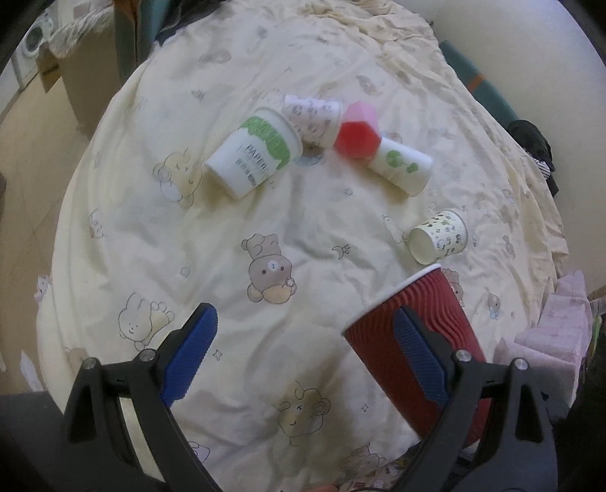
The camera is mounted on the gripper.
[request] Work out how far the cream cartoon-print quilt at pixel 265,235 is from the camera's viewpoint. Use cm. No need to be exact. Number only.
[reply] 23
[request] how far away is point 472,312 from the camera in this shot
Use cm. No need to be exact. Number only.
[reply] 30
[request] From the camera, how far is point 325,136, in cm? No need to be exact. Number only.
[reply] 27
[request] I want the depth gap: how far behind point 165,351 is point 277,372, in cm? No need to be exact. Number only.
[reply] 10
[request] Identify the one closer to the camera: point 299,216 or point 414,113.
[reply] point 299,216
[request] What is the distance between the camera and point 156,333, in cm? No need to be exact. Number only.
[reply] 15
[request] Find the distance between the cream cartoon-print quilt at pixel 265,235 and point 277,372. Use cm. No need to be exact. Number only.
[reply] 13
